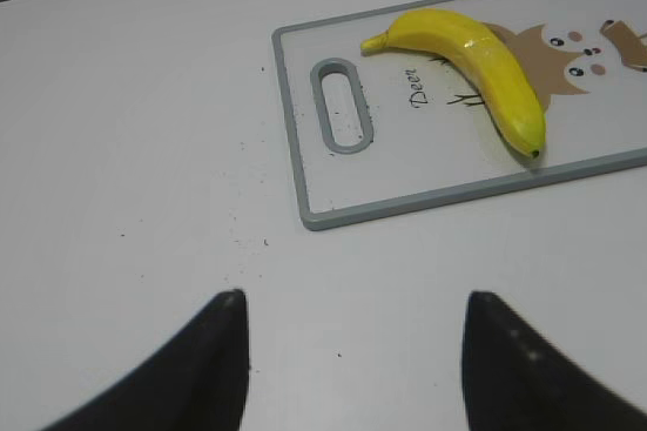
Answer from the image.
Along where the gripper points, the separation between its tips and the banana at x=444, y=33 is 37.8 cm.
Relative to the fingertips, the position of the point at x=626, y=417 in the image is lower.
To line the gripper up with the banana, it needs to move 7.8 cm right.
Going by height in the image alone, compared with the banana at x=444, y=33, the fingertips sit lower.
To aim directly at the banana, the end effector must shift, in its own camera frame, up.
